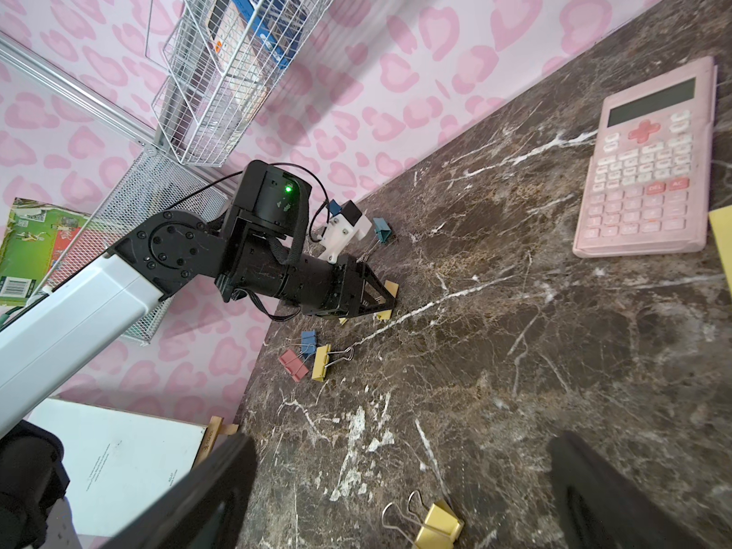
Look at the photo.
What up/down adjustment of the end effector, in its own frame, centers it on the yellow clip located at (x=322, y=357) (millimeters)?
Shift 243 mm down.
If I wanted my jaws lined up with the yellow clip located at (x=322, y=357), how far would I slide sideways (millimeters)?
Probably 123 mm to the left.
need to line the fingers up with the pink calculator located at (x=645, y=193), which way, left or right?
right
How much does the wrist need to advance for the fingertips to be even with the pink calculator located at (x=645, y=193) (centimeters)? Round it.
18 cm more.
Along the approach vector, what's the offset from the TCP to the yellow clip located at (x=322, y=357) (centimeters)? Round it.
It's 32 cm.
